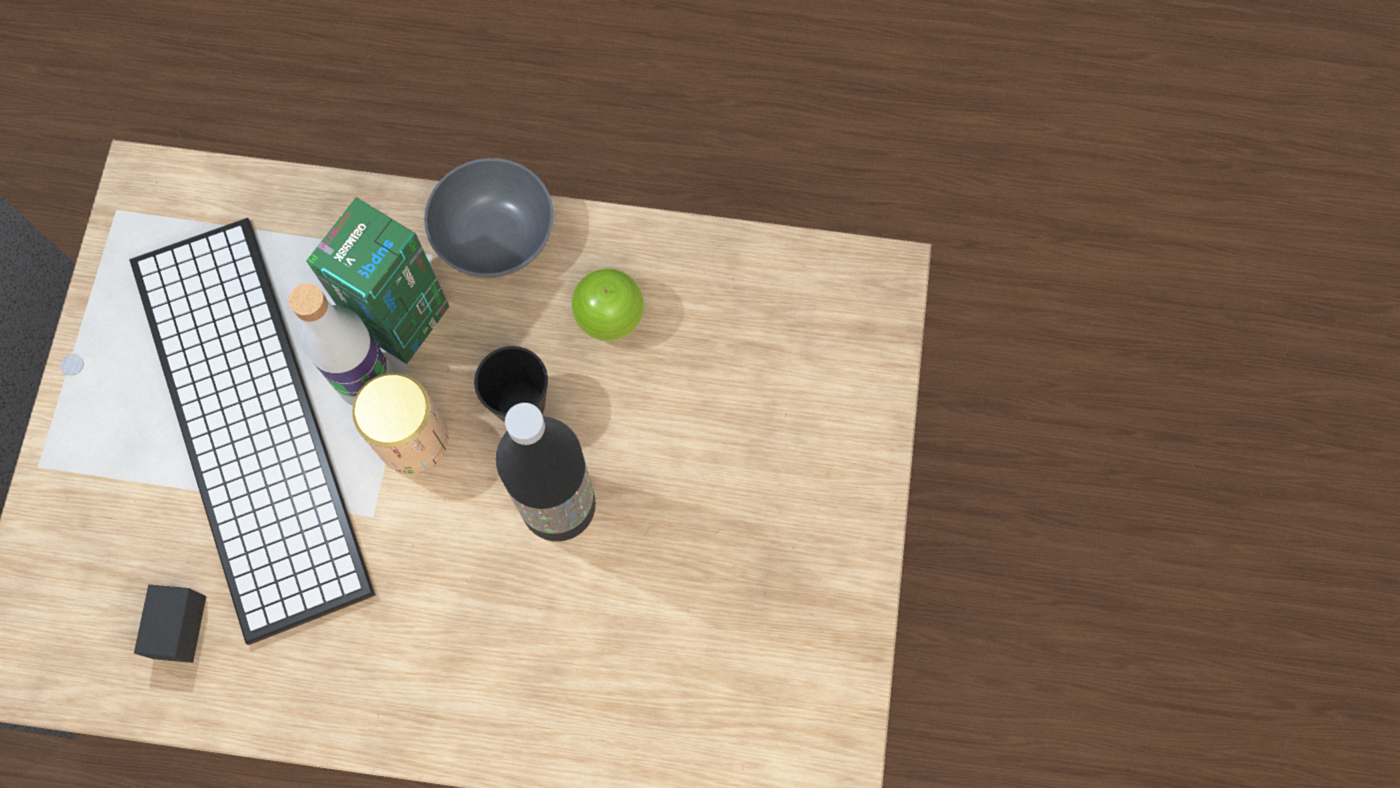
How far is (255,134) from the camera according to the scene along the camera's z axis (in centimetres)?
243.6

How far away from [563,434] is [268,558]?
370 millimetres

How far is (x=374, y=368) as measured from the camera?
132.4 centimetres

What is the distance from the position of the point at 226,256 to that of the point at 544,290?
0.336m

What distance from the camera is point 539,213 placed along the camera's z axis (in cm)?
143.8

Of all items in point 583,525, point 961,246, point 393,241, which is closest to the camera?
point 393,241

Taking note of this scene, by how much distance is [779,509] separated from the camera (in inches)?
53.75

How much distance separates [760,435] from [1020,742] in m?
1.001

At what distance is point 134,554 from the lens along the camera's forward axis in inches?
52.97

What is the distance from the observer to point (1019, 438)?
227.9 centimetres

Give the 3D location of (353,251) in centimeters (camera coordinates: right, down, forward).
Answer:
(-31.8, -13.1, 124.1)

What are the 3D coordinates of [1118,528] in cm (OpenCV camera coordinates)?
(69.2, 22.2, 223.4)

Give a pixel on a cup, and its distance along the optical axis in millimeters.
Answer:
(511, 380), 1390 millimeters

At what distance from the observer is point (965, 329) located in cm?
233.7

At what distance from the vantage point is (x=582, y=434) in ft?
4.550

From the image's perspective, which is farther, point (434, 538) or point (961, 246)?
point (961, 246)

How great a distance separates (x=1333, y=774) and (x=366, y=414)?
166.0 cm

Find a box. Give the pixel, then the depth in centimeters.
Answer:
[170,623], 127.6 centimeters

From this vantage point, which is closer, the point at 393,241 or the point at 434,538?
the point at 393,241
